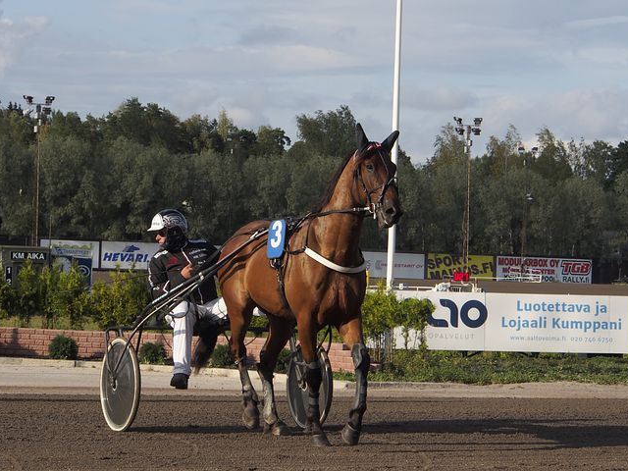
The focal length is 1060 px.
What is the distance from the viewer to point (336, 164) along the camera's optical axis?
68.7m

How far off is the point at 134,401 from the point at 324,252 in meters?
2.00

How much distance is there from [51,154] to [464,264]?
2498cm

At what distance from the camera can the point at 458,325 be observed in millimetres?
18364

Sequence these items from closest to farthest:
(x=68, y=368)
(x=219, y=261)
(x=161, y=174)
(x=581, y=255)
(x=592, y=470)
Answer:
(x=592, y=470) < (x=219, y=261) < (x=68, y=368) < (x=161, y=174) < (x=581, y=255)

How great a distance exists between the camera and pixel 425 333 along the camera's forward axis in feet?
57.3

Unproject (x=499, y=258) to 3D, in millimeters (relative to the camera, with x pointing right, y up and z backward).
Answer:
(10694, -1326, -61336)

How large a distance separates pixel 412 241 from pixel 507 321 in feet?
174

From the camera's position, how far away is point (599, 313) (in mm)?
19322

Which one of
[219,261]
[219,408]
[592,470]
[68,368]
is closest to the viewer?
[592,470]

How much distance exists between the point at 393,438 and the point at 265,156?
65768 mm

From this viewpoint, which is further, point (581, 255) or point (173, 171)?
point (581, 255)

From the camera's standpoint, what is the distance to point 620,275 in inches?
2545

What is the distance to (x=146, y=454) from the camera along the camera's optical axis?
7.69 meters

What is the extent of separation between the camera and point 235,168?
220ft

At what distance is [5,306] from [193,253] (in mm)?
10046

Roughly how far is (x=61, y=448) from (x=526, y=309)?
12.3 metres

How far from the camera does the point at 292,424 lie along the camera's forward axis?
968cm

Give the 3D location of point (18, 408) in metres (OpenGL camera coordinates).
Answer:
(-2.84, -1.66, -10.19)

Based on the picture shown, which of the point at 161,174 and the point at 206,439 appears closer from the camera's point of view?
the point at 206,439

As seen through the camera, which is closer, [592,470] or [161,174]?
[592,470]

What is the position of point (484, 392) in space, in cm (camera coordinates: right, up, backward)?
(224, -208, -1406)

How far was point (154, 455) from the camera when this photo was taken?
7.66 m
